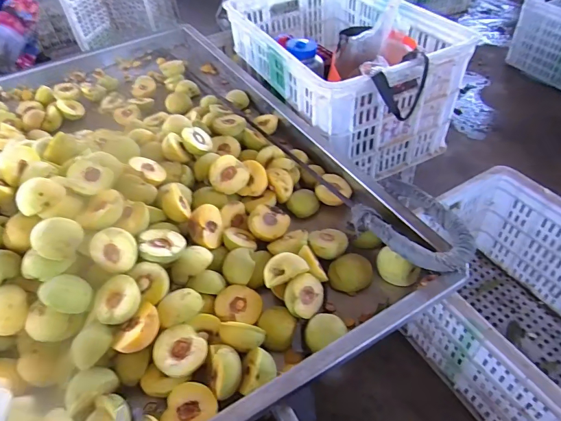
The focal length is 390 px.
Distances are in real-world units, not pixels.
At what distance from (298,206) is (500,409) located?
53.7 centimetres

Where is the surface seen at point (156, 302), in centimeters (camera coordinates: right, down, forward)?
(-15.8, 11.6, 49.6)

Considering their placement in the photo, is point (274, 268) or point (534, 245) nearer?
point (274, 268)

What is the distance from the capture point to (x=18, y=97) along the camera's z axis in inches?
42.09

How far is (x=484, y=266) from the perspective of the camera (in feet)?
3.49

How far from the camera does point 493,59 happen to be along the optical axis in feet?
6.06

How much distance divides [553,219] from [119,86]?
1.12 m

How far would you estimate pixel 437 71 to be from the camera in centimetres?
75.8

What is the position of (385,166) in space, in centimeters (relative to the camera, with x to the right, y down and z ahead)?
(23.9, -10.1, 89.5)

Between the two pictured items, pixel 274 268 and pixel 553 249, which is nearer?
pixel 274 268

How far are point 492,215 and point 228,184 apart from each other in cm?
72.5

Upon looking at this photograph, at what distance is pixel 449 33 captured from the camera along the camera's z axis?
2.626ft

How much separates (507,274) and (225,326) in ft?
2.86

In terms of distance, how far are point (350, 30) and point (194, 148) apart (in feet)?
1.52

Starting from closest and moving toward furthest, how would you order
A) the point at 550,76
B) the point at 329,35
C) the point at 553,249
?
1. the point at 553,249
2. the point at 329,35
3. the point at 550,76

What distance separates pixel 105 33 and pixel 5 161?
1.54m

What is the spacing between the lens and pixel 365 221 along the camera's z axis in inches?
22.65

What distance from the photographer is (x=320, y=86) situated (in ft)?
2.27

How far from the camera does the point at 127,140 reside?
680mm

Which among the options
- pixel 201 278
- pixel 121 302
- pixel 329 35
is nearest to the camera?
pixel 121 302

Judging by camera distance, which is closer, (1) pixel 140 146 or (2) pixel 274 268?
(2) pixel 274 268

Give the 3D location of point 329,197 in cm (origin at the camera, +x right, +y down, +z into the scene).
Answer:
(8.2, -2.2, 65.6)

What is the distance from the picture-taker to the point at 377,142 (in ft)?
2.71
